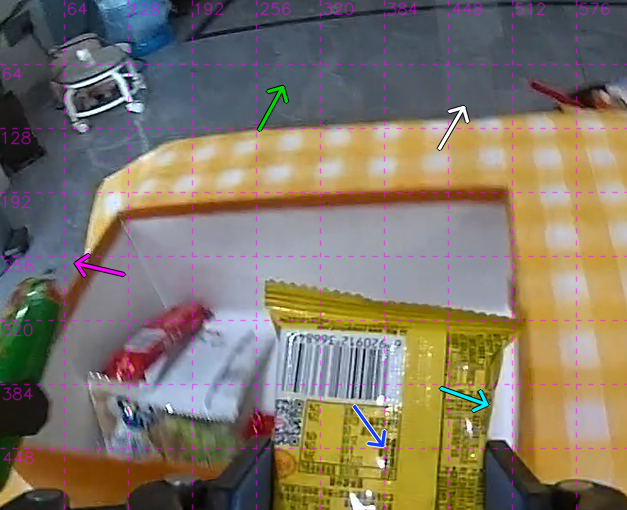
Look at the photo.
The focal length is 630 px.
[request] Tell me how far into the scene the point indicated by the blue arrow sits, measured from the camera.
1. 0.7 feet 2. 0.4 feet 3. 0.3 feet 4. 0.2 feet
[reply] 2. 0.4 feet
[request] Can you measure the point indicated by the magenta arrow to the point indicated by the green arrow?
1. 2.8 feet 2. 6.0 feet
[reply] 1. 2.8 feet
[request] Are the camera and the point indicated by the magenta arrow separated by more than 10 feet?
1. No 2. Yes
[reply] 1. No
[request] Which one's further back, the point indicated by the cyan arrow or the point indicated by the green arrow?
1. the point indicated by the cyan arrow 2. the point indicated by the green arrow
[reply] 2. the point indicated by the green arrow
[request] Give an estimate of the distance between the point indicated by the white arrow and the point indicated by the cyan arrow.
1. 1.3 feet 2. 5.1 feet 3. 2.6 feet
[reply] 2. 5.1 feet
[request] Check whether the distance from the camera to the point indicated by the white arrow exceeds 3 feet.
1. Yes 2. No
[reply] 1. Yes
